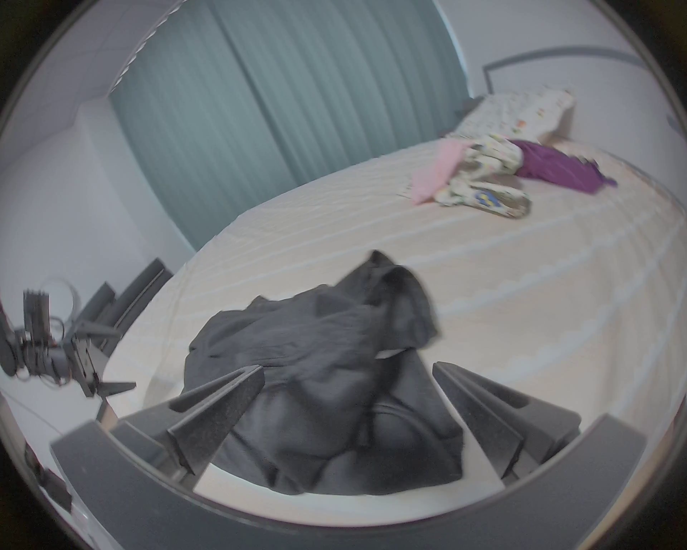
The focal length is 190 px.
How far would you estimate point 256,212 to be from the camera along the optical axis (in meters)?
1.036

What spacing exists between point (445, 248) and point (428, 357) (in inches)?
5.83

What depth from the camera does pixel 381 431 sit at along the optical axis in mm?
100

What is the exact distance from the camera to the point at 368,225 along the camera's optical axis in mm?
349

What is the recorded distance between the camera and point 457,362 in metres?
0.125

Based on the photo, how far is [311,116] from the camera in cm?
114.1

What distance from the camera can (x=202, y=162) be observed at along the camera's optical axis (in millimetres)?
1338

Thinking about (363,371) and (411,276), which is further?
(411,276)

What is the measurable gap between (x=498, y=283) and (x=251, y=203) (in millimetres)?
1949

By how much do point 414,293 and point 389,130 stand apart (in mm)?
1556

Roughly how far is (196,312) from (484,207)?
0.601 meters

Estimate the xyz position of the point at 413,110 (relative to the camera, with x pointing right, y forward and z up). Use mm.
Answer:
(534, 1066, 1257)

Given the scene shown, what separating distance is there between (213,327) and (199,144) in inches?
78.68

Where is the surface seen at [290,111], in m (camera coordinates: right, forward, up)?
(-0.407, 1.109, 1.260)

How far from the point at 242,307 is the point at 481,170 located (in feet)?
1.547

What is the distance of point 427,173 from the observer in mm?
327

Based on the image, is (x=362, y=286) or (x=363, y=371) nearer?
(x=363, y=371)

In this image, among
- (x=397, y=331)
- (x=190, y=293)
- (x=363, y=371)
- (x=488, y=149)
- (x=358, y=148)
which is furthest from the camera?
(x=358, y=148)

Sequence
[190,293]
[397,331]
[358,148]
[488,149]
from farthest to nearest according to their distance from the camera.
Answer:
[358,148] → [190,293] → [488,149] → [397,331]

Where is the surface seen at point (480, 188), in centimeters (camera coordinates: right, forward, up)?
(23.3, 25.4, 14.7)

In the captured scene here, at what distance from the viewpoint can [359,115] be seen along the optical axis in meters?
1.124

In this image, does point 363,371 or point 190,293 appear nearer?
point 363,371

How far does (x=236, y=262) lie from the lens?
1.585ft
